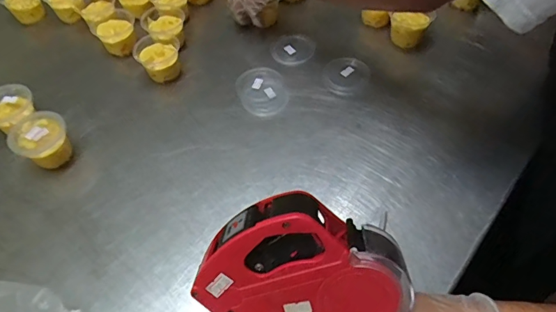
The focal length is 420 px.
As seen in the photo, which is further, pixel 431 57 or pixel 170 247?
pixel 431 57

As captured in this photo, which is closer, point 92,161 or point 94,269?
point 94,269

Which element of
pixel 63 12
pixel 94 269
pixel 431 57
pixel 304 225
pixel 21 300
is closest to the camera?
pixel 304 225

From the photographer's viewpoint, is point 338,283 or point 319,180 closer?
point 338,283

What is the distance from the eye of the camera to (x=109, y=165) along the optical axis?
1.958 feet

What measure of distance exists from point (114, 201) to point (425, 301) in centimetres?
40.6

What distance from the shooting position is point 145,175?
22.75 inches

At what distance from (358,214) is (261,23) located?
0.419 meters

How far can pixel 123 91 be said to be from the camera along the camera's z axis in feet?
2.320

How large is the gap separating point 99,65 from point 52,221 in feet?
1.113

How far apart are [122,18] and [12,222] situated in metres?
0.393

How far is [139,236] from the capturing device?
0.523 meters

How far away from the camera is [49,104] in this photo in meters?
0.713

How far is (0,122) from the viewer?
61.5 centimetres

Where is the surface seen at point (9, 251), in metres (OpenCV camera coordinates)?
(-0.345, 0.122, 0.535)

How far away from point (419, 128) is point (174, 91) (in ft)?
1.286

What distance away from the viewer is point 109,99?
0.696 meters

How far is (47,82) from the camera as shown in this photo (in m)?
0.757

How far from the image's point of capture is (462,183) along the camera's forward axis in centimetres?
53.9

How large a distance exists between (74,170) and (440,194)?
508mm

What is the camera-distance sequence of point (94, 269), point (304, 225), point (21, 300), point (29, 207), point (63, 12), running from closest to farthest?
1. point (304, 225)
2. point (21, 300)
3. point (94, 269)
4. point (29, 207)
5. point (63, 12)

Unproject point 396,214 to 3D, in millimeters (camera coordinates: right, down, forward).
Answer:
(146, 73, 513)

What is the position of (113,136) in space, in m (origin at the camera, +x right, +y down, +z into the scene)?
(-0.249, -0.029, 0.628)
